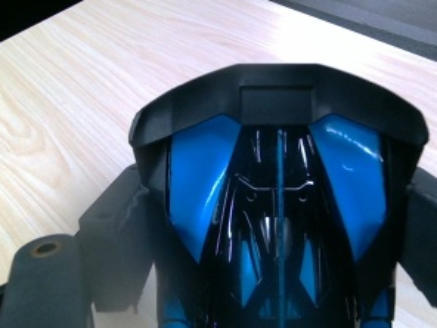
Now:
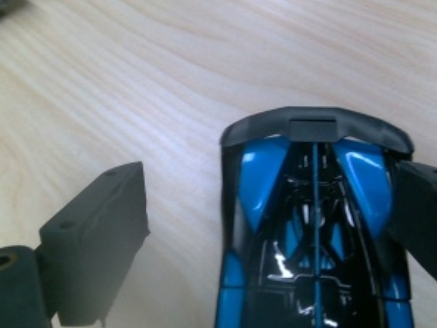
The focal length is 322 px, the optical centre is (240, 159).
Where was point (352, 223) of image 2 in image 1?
moved
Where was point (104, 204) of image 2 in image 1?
on the gripper
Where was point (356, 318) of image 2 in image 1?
out of view
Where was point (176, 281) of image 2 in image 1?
out of view
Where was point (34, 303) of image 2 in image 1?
on the gripper
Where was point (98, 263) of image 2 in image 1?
on the gripper
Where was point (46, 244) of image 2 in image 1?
on the gripper
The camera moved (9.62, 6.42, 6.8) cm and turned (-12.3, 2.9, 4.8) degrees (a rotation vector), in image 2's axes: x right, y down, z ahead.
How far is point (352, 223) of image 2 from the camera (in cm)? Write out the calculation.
In image 1: it moved, so can't triangulate
Estimated depth ~ 9.1 cm
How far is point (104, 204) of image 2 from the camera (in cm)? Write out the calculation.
In image 1: it moves with the camera, so can't triangulate
Estimated depth ~ 7.2 cm
